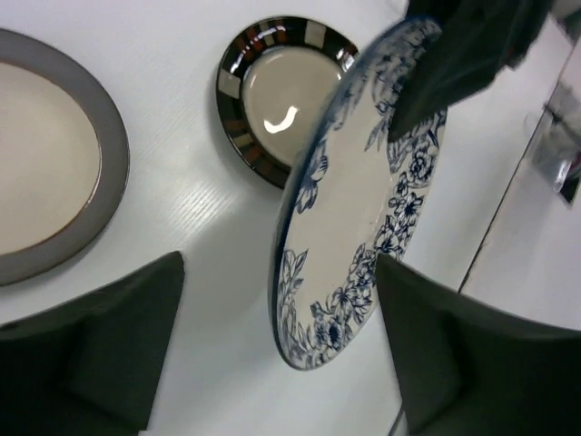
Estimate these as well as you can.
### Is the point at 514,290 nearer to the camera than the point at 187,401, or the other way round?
The point at 187,401.

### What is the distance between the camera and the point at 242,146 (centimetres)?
Approximately 37.9 cm.

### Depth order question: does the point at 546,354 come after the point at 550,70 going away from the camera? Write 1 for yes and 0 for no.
0

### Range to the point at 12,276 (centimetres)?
Approximately 28.4 cm.

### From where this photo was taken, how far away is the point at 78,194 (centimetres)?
Approximately 33.4 cm.

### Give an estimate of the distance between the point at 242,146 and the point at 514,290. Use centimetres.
Approximately 44.5 cm.

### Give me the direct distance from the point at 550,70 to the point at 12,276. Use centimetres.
Approximately 84.2 cm.

